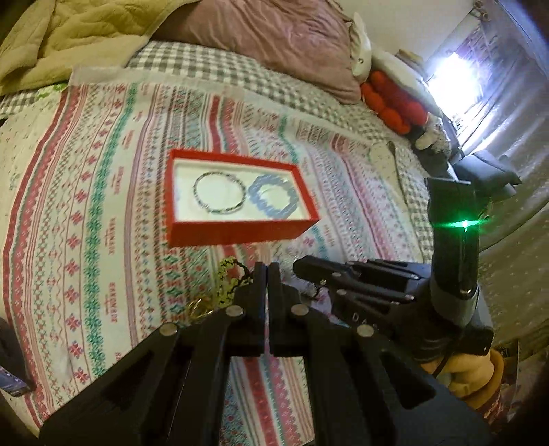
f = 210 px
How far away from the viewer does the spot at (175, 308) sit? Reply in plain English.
I'd say 7.1 in.

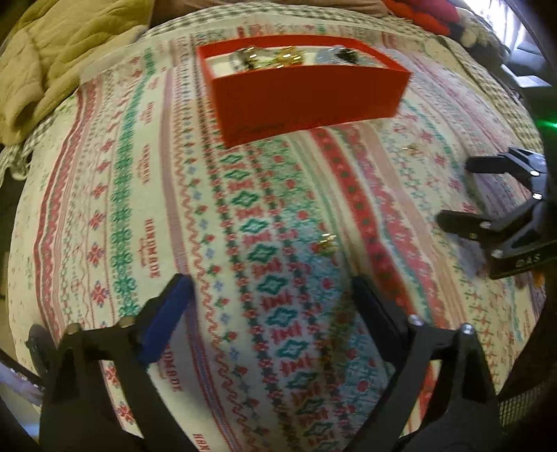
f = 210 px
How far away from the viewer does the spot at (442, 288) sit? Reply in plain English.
I'd say 4.0 in.

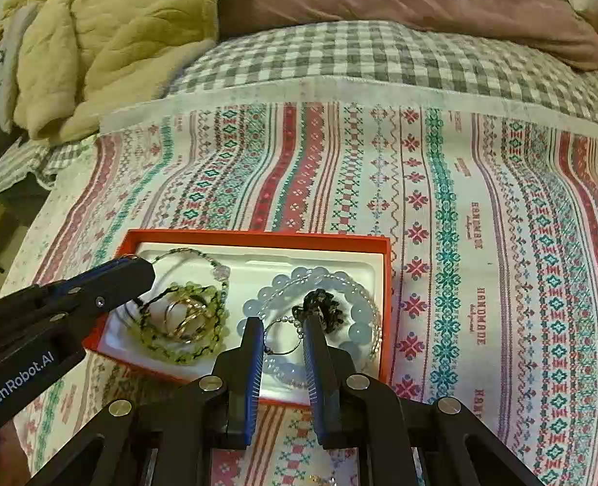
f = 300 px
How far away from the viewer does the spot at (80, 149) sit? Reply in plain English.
I'd say 17.0 in.

